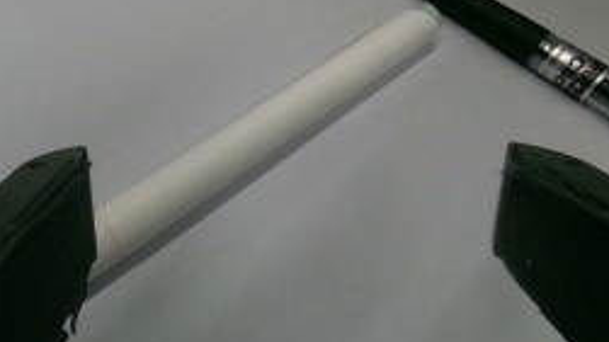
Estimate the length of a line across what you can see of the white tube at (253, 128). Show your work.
Real size ≈ 1.3 cm
Opposite edges: (244, 114), (271, 155)
Size in the image = √((271 - 244)² + (155 - 114)²) = 49 px
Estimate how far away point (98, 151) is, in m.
0.145
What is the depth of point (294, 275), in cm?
12.6
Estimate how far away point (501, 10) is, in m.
0.164
